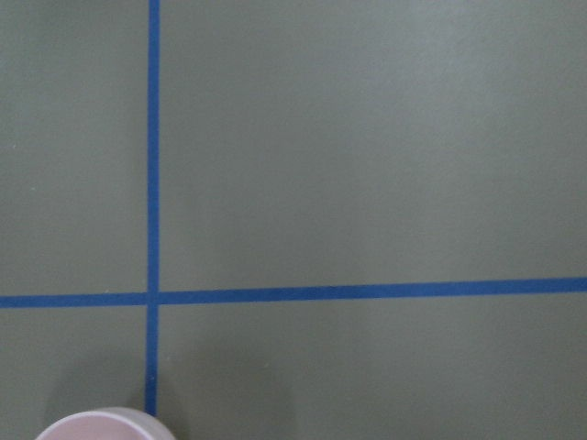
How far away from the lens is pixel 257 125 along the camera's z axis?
1.130 ft

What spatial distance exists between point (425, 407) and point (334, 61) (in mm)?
272

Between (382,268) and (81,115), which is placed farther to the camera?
(81,115)

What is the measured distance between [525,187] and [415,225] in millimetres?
83

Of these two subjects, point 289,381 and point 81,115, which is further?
point 81,115

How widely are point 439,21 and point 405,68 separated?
0.045 m

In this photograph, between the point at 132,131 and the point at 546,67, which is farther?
the point at 132,131

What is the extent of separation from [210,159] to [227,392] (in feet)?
0.610

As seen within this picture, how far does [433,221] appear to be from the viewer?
318 mm

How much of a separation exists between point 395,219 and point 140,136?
22.2 cm

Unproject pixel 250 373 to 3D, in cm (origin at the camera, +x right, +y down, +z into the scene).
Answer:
(-3.3, 12.0, 32.6)

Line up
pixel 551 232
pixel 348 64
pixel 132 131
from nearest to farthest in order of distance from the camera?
pixel 551 232 → pixel 348 64 → pixel 132 131

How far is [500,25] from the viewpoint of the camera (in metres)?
0.323

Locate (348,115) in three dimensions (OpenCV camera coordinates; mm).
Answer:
(44, -82, 334)

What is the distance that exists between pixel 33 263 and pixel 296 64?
27.9cm

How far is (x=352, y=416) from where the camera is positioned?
312mm

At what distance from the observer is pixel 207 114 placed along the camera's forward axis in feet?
1.153

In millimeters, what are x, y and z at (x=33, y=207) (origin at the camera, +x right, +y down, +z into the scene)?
(-226, -9, 367)

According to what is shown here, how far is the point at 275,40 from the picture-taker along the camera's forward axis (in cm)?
34.9

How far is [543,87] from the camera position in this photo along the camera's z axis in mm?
314

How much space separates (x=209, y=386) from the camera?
0.329 meters

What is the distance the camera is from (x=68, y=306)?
13.88 inches

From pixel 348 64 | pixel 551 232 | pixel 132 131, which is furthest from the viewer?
pixel 132 131
